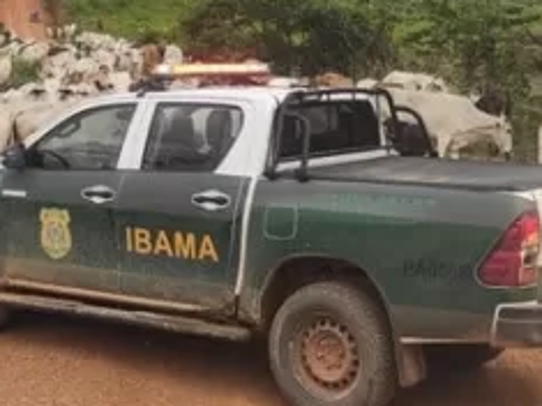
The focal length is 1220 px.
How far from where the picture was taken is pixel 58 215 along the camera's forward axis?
785cm

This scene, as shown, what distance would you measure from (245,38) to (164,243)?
1746 cm

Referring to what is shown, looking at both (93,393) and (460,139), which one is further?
(460,139)

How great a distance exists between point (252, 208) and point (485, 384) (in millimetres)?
1975

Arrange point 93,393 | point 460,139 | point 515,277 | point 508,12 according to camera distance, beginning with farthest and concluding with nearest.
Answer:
point 508,12 > point 460,139 > point 93,393 > point 515,277

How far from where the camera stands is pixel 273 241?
6901 mm

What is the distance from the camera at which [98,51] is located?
75.6ft

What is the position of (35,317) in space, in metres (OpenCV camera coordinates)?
(-1.70, 0.83, 8.87)

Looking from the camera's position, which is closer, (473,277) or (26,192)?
(473,277)

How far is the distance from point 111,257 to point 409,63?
1548 cm

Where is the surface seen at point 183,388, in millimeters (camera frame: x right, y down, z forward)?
(-532, 1123, 7448)

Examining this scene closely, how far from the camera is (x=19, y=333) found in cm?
858

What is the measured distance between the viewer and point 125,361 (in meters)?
8.00

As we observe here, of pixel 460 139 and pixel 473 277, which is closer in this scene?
pixel 473 277

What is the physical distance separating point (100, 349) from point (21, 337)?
64cm

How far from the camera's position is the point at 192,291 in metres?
7.34

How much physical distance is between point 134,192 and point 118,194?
0.12 meters

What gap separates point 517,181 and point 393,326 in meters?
1.02

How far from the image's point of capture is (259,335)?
7.48 meters

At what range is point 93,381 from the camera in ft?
24.7

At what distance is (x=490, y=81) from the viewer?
66.6 feet

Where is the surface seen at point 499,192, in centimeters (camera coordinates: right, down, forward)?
(115, -5, 619)

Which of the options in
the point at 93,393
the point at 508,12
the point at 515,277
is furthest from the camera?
the point at 508,12
